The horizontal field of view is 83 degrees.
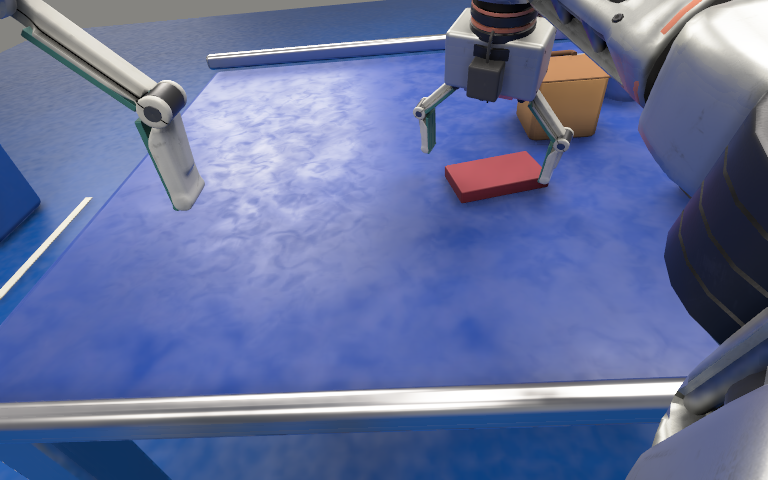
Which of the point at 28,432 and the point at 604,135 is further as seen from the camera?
the point at 604,135

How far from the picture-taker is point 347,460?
3.781 ft

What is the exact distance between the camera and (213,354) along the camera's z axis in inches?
16.09

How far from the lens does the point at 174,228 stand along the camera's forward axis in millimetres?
569

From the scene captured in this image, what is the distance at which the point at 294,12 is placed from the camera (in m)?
5.149

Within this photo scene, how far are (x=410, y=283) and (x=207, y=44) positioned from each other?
15.737 ft

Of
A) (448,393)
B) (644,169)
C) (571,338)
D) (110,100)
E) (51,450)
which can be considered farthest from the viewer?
(110,100)

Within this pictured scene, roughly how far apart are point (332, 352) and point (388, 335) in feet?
0.178

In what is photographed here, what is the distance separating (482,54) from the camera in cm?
42.2

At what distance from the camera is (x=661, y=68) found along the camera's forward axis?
0.211 metres

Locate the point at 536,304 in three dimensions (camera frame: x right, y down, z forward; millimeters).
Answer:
(149, 63, 422)

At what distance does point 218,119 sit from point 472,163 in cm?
51.1

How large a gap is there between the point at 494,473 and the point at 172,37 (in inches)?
207.92

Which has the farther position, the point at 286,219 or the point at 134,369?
the point at 286,219

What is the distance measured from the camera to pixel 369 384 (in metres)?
0.371

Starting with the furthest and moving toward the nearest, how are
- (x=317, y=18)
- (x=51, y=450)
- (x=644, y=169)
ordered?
1. (x=317, y=18)
2. (x=644, y=169)
3. (x=51, y=450)

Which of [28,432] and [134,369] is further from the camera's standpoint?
[134,369]

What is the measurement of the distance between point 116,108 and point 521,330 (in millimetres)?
3727

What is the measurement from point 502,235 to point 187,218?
0.412 metres

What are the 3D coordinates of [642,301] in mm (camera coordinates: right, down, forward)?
(247, 59, 414)

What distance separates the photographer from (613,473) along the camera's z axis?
3.525 feet

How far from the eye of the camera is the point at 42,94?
11.960 feet

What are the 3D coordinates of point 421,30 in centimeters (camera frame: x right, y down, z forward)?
(35.9, -200.5, 413.4)
